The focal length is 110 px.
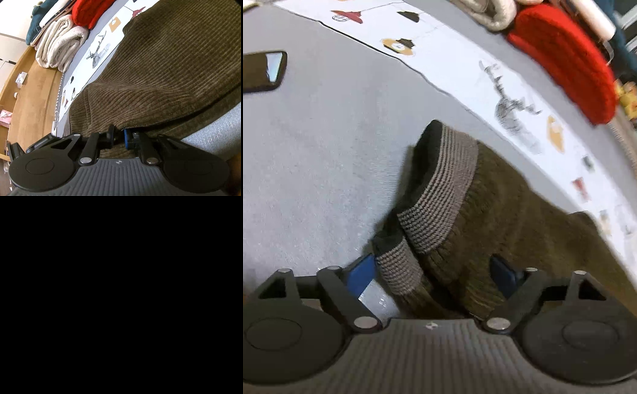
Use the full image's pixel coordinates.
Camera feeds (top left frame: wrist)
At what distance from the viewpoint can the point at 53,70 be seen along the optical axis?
1070 millimetres

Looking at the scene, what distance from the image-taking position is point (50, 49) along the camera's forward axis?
2.749 feet

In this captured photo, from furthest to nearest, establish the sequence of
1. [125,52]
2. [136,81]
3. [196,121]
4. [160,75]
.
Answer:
[125,52] > [136,81] > [160,75] > [196,121]

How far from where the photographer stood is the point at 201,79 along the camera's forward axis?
0.116 metres

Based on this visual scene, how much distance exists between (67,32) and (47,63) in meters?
0.440

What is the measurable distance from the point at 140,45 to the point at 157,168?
224 mm

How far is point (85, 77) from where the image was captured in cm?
50.2

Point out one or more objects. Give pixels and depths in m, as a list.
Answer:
- pants [173,67]: 0.148 m

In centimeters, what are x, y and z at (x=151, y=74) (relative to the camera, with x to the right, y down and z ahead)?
(5.4, -4.5, 18.0)

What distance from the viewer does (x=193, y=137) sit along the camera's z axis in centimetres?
10.5

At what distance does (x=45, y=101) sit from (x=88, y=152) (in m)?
1.039

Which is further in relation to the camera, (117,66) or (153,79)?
(117,66)

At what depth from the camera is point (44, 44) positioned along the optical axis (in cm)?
80.5

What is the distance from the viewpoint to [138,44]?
214mm

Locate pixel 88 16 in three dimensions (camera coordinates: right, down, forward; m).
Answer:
(-0.241, -0.660, 0.669)

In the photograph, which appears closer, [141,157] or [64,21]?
[141,157]

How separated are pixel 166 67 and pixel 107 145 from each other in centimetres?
13.9

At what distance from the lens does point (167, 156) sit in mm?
61
